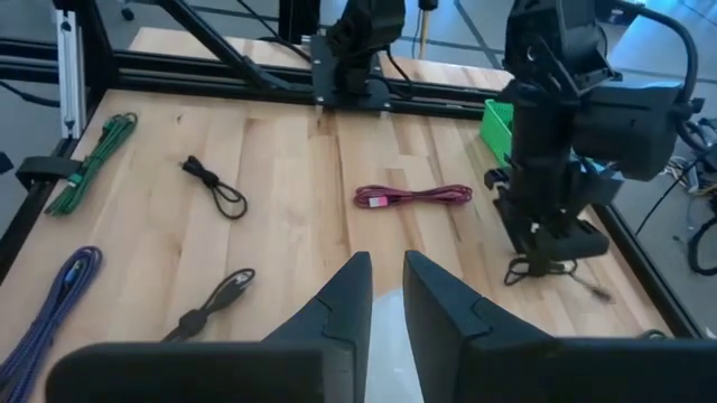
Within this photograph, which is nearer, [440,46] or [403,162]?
[403,162]

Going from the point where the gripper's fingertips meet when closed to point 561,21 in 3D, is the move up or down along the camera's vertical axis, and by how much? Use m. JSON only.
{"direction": "up", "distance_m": 0.172}

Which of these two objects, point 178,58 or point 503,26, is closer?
point 178,58

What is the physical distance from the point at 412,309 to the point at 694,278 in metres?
2.24

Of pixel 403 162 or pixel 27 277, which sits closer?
pixel 27 277

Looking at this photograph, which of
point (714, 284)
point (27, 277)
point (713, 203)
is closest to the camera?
point (27, 277)

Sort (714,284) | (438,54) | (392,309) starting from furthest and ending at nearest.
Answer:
(438,54) → (714,284) → (392,309)

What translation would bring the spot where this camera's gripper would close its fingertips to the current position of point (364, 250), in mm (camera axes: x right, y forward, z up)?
(0, 322, -37)

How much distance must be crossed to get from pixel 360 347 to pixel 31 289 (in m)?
0.41

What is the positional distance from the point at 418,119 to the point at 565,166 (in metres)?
0.29

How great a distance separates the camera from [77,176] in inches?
15.81

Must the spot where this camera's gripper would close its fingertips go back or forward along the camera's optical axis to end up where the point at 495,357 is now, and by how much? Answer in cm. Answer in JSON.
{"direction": "back", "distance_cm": 5.5}

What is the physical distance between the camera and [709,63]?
3.33 metres

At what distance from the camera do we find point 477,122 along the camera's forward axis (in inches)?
25.24

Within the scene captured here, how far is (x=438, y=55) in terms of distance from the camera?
2.62 m

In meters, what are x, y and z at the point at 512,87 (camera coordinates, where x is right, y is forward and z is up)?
(0.157, 0.363, 0.116)

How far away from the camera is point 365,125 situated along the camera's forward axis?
22.80 inches

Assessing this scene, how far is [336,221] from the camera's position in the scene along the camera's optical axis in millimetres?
450

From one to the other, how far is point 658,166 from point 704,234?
2140mm

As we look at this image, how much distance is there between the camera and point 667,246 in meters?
1.78

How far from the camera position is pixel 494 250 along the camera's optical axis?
1.530ft

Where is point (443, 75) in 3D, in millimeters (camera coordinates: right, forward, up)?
(173, 719, 254)

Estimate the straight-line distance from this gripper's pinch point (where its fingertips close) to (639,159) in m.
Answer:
0.30

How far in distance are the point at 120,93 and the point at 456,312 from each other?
61.0cm

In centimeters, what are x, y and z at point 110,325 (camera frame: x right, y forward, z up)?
(-22.4, 32.9, -11.1)

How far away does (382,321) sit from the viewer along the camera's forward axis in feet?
0.67

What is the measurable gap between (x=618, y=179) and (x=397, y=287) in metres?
0.26
